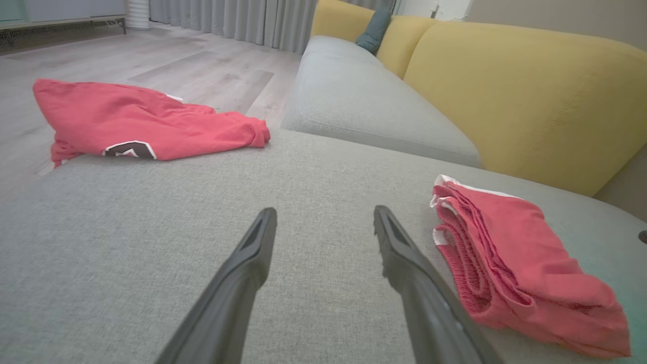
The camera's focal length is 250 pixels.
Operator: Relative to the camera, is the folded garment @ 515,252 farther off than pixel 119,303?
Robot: Yes
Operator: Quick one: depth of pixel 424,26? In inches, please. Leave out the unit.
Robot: 56.2
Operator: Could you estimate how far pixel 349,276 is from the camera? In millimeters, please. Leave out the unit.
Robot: 207
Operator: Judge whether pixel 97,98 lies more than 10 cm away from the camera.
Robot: Yes
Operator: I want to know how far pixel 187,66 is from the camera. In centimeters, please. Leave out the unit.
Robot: 181.0
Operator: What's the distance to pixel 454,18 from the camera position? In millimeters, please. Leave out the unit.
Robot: 1640
